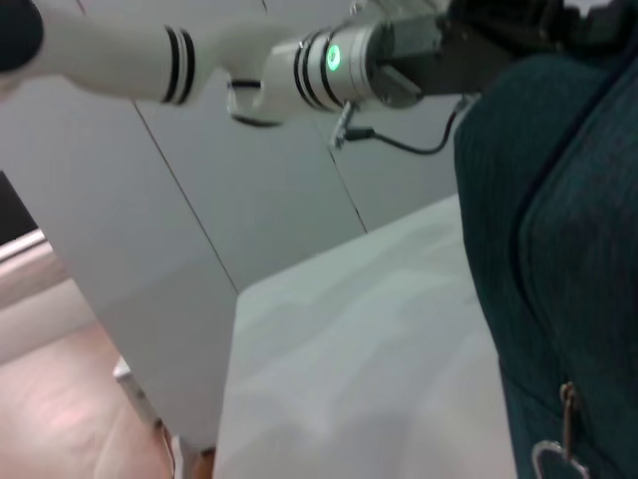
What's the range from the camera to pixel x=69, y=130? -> 141cm.
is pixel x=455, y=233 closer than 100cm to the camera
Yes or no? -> Yes.
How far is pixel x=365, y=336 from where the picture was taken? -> 48cm.
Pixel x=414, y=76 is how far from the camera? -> 34cm.
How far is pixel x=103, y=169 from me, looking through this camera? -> 145cm.
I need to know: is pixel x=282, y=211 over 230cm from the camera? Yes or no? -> No.
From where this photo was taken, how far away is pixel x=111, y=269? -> 157cm.
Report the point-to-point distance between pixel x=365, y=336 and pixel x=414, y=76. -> 22cm.
